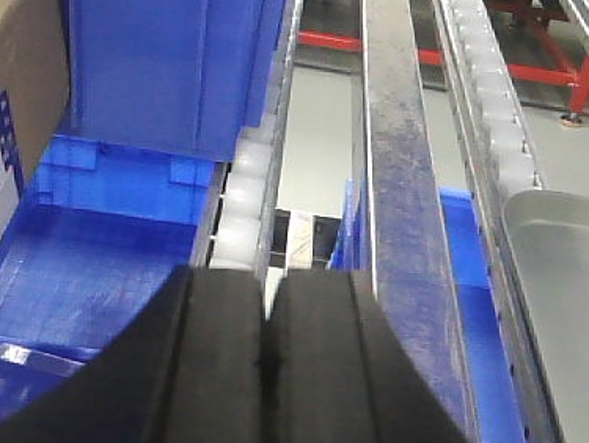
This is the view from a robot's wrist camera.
Distance from camera: which is greater, the surface at [369, 77] or the blue box at [182, 0]?
The surface at [369, 77]

